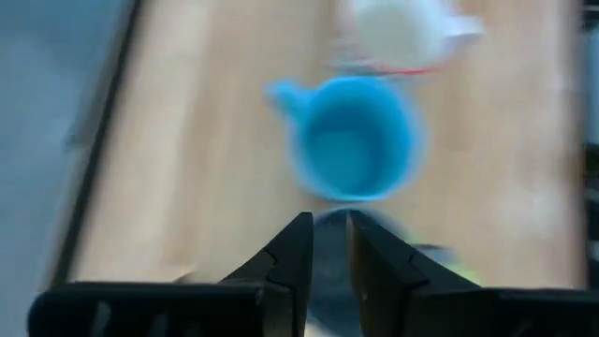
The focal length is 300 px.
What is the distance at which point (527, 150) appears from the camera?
18.67 inches

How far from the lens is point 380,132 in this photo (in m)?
0.253

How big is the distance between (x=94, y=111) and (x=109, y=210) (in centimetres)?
14.1

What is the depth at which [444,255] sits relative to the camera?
423 mm

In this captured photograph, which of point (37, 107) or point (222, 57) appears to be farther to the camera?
point (37, 107)

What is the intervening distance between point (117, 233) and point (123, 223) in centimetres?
1.5

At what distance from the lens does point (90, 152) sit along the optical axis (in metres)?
0.412

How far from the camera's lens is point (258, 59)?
0.469 metres

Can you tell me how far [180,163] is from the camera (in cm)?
43.2

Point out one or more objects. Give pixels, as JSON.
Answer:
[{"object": "grey-blue mug", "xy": [329, 280]}]

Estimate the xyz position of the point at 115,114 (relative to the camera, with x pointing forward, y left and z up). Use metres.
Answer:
(0.438, 0.272, 0.083)

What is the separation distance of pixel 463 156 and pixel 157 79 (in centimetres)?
48.1

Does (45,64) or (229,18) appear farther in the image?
(45,64)

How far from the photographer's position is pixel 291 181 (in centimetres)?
43.9

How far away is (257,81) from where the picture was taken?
463 mm

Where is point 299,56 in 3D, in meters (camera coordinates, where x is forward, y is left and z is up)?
(0.475, 0.005, 0.181)

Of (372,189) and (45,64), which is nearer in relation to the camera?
(372,189)

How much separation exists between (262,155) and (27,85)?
148.1 cm
